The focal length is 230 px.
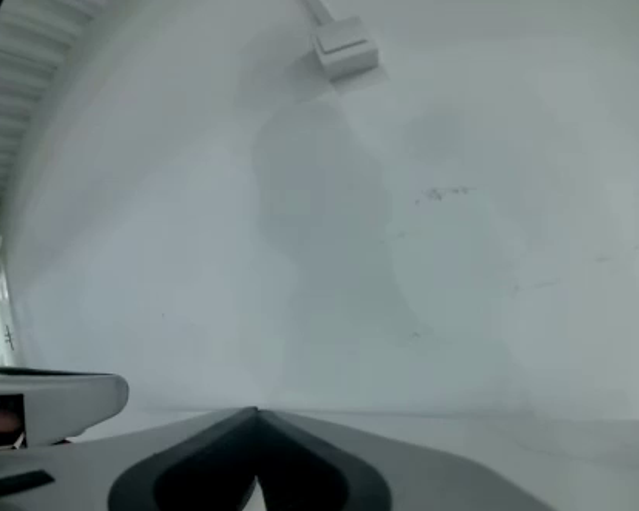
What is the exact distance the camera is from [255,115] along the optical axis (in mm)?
355

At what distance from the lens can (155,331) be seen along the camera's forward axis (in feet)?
1.373

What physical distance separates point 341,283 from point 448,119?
27.1cm

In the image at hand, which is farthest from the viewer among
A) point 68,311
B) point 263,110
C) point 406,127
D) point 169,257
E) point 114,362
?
point 68,311

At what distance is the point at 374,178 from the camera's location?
0.321 m

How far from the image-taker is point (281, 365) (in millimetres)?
362

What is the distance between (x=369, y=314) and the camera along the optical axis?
33.1 cm

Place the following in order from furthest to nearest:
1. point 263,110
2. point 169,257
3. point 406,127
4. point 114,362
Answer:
point 114,362, point 169,257, point 263,110, point 406,127

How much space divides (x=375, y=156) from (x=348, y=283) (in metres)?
0.180

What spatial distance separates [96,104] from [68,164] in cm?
26.4

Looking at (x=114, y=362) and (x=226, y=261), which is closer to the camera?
(x=226, y=261)

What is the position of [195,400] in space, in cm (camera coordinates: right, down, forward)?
(-26.2, 32.1, 39.4)

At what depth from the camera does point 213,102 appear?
14.63 inches

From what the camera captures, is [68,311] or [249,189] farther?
[68,311]

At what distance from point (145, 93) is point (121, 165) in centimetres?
19.7

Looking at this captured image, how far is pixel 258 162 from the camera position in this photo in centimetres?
35.8

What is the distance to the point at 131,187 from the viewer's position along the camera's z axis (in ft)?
1.408

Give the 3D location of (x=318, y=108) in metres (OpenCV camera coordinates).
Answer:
(0.007, -0.223, 0.333)

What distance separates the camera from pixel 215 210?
1.243ft

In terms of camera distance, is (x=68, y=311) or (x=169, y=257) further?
(x=68, y=311)

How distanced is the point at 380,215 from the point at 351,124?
137 millimetres

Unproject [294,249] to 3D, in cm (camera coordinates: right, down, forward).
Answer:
(-3.8, -1.0, 35.1)

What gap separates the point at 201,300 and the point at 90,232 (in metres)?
0.491
